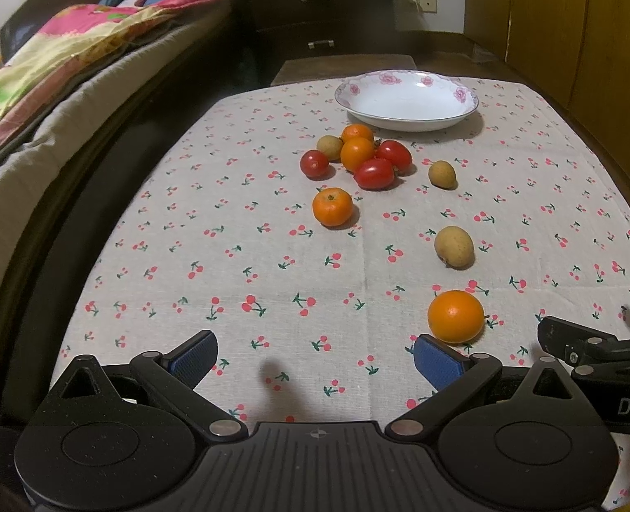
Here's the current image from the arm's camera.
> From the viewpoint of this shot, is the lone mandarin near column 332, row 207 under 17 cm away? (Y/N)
N
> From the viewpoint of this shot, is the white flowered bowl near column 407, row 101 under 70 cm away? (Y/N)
Y
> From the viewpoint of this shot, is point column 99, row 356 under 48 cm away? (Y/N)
Y
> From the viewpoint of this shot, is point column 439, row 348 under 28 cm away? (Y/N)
Y
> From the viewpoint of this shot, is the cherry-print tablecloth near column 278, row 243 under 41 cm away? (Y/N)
Y
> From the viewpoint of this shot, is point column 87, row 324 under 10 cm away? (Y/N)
N
